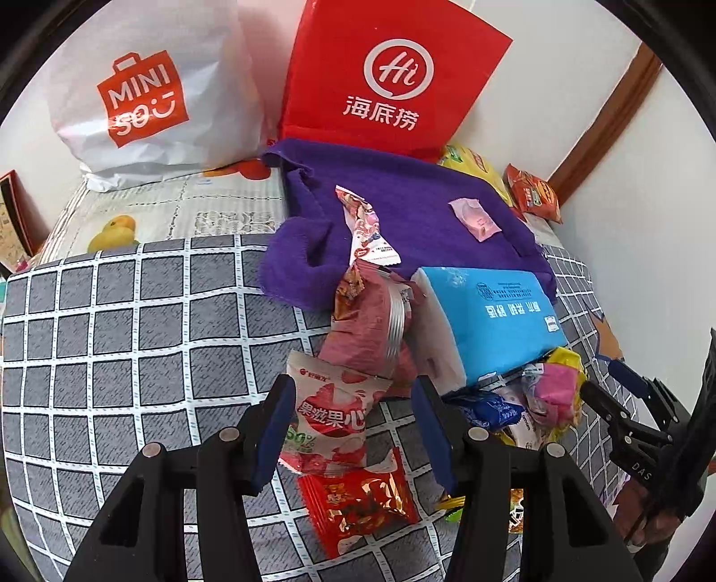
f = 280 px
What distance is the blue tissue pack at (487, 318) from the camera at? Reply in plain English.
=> It's roughly 17.6 cm from the lens.
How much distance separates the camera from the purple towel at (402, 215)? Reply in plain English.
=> Roughly 30.3 cm from the viewpoint.
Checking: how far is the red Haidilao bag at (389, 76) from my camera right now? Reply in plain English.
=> Around 22.7 cm.
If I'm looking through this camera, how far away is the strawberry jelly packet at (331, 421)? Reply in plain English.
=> 14.6 cm, roughly.
